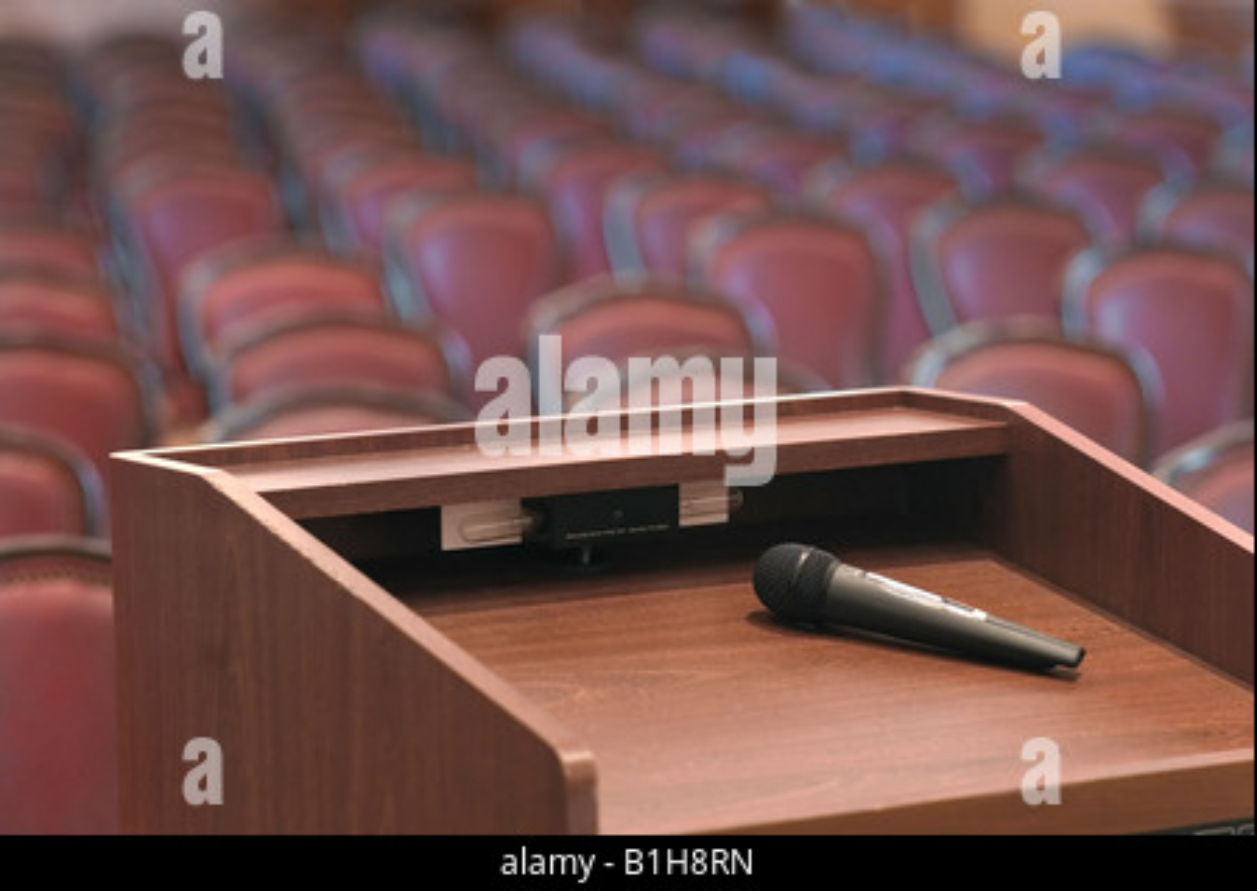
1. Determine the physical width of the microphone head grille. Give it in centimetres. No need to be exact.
4
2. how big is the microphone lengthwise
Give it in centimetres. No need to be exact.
17
